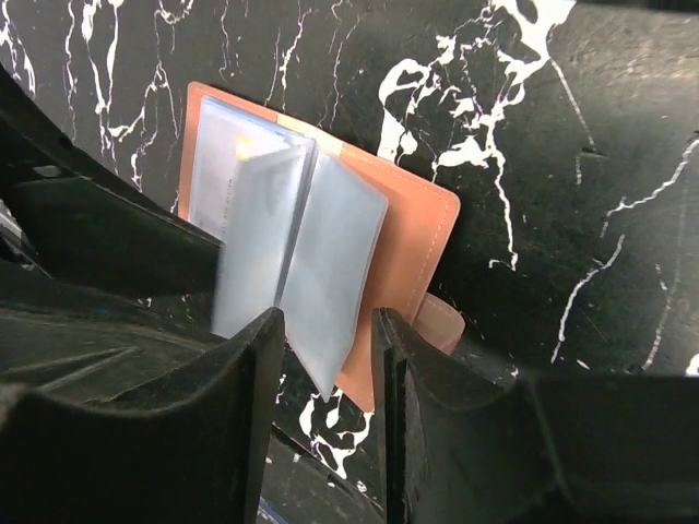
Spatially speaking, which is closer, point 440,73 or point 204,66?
point 440,73

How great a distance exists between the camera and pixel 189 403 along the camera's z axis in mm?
62

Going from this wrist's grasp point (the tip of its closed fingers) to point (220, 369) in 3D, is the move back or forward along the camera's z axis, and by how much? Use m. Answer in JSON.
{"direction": "back", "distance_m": 0.063}

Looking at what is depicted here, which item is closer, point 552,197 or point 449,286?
point 552,197

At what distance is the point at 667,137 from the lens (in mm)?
128

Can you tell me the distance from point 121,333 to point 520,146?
142 millimetres

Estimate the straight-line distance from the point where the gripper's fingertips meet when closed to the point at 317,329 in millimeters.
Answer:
43

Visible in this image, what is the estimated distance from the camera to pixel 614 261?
0.474 feet

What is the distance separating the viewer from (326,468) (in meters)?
0.252

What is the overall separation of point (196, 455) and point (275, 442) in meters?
0.231

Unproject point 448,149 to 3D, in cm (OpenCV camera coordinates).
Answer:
(3.8, -4.5, 16.4)

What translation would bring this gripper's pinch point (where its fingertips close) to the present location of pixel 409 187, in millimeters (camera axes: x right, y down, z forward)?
(31, -47, 16)

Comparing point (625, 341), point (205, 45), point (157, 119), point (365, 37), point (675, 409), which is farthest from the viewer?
point (157, 119)

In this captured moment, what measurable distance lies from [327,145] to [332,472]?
0.183 meters

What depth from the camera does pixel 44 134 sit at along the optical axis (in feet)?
0.468

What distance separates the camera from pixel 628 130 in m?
0.133

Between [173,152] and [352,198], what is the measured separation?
0.441ft

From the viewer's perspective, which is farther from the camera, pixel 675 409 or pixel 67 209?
pixel 67 209

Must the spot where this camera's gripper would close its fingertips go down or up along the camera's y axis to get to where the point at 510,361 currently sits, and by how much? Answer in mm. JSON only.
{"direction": "down", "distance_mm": 22}

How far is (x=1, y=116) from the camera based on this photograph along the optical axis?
13.0 centimetres

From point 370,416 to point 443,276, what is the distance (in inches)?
3.48

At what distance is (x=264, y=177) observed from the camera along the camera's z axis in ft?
0.629

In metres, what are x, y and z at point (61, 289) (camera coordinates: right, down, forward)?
(-0.078, 0.006, 0.115)

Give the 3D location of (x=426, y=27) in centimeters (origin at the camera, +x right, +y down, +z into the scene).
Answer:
(2.8, -8.8, 15.7)

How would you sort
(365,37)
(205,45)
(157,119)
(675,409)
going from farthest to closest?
(157,119) → (205,45) → (365,37) → (675,409)

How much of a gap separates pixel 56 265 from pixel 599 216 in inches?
7.83

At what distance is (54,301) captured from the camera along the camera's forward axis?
0.361ft
